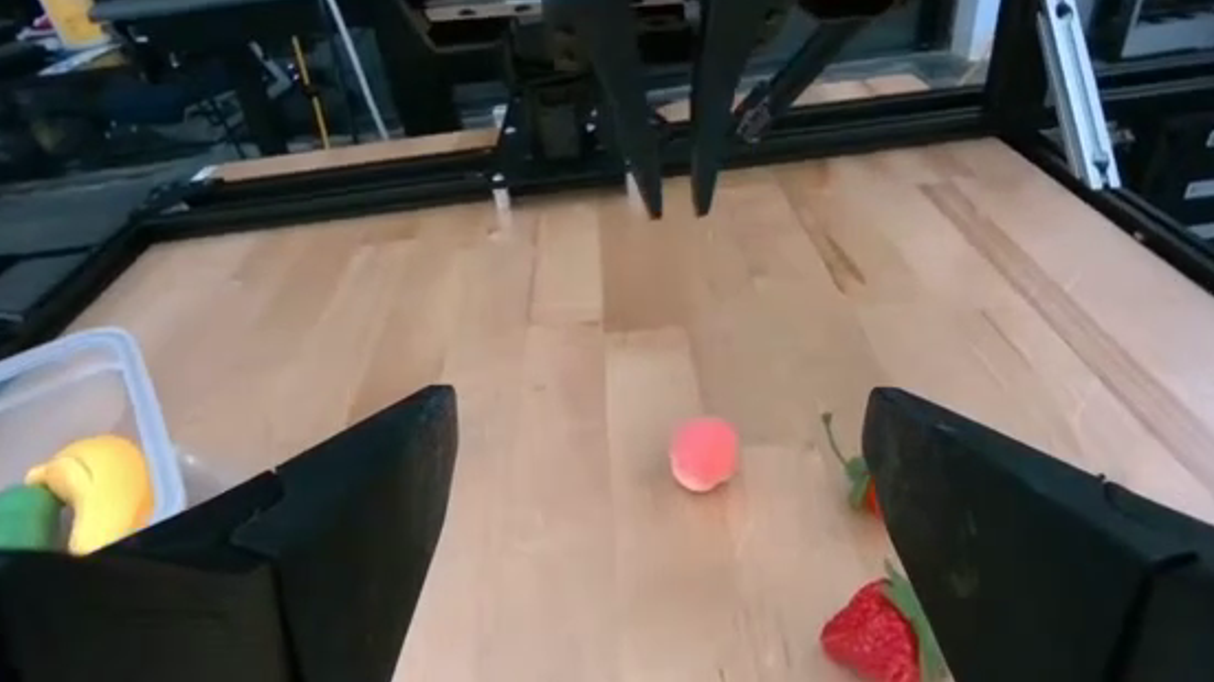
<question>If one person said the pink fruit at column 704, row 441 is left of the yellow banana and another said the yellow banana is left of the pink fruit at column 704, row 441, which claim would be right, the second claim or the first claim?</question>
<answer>The second claim.</answer>
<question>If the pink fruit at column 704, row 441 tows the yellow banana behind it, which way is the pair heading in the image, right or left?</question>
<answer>Right.</answer>
